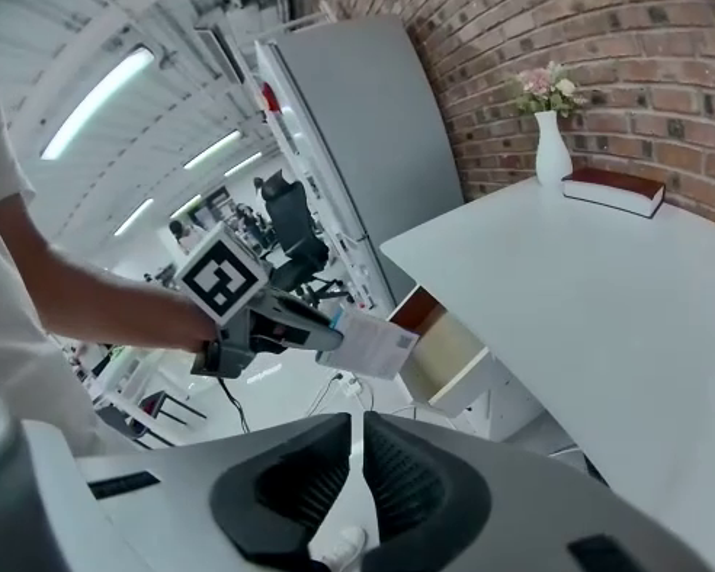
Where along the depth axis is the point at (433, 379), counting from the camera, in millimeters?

547

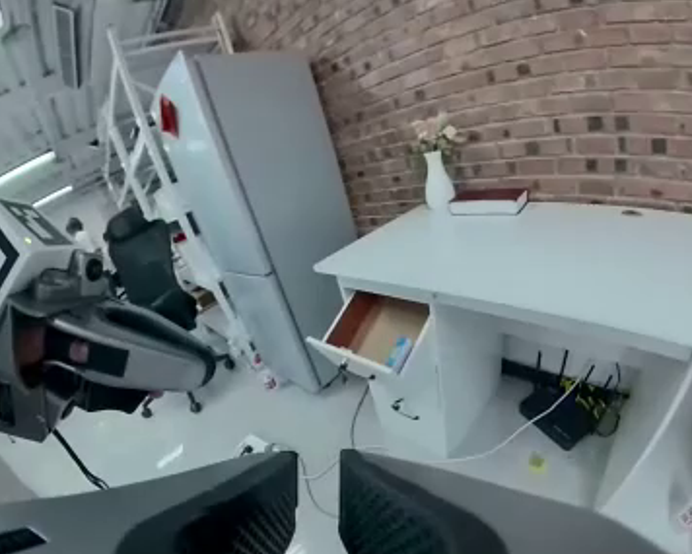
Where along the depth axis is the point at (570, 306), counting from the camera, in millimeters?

460

